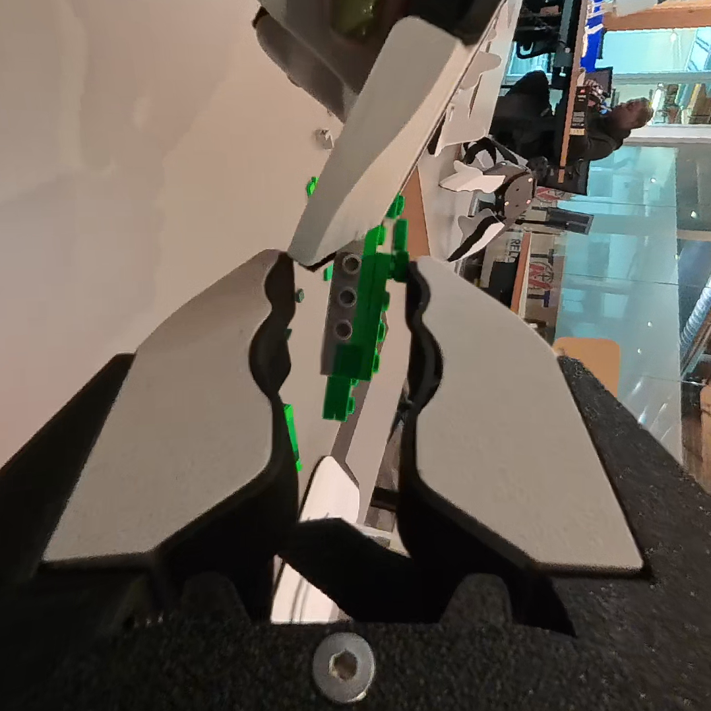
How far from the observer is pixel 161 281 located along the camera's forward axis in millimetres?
255

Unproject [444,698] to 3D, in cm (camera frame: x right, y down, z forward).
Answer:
(0.8, 3.0, 5.1)

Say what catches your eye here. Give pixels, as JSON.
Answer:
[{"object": "sign", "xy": [541, 270]}]

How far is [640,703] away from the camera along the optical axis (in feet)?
0.17

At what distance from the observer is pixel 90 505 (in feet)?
0.23

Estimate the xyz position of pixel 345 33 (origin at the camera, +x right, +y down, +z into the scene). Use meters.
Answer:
(-0.002, -0.067, 0.102)

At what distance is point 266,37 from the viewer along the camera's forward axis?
0.453ft

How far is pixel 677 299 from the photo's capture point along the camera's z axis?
4480mm

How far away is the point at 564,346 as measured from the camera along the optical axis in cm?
206.4

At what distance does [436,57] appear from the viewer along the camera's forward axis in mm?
96

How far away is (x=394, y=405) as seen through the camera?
72.6 centimetres
